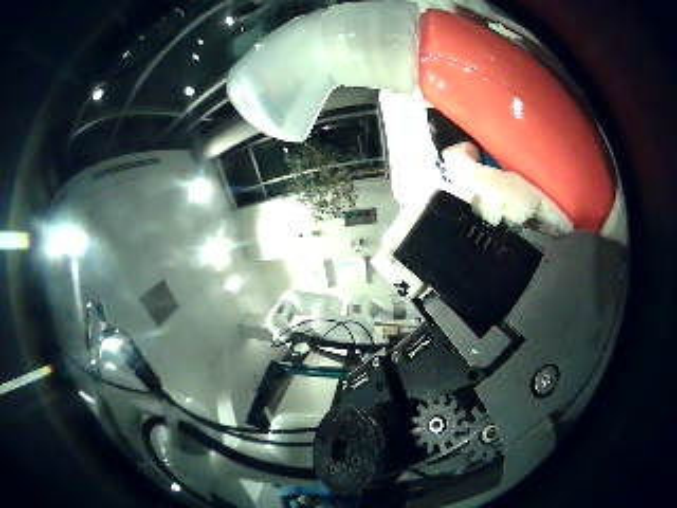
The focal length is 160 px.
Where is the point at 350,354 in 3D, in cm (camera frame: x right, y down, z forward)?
(3.5, 31.9, 43.4)

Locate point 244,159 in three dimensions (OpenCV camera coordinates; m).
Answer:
(-2.200, -2.101, 3.093)

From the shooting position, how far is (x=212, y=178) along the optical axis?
2886 millimetres

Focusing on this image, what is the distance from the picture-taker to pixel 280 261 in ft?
12.592

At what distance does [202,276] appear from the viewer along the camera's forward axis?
254.3cm

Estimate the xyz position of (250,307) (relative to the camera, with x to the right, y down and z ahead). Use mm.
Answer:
(-2227, 1476, 3618)

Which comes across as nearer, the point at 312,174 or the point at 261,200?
the point at 312,174

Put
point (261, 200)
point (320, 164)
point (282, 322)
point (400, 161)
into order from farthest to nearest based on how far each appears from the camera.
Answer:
point (261, 200)
point (320, 164)
point (400, 161)
point (282, 322)

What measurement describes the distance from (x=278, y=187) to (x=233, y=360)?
4028mm

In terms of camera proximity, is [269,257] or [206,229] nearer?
[206,229]

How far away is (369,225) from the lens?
3.243m

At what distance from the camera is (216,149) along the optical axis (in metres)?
2.235

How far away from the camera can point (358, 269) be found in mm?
3625

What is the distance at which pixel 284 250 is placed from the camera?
370.3 cm

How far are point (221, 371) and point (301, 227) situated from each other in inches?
142.81

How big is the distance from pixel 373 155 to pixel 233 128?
8.669ft

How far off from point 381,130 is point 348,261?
2807mm

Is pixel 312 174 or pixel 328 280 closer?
pixel 312 174

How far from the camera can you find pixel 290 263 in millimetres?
3812

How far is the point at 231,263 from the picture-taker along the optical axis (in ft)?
10.882

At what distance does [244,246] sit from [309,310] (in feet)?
13.142

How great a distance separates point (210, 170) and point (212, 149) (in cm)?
79.1

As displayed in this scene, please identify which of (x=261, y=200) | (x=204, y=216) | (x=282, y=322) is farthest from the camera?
(x=261, y=200)
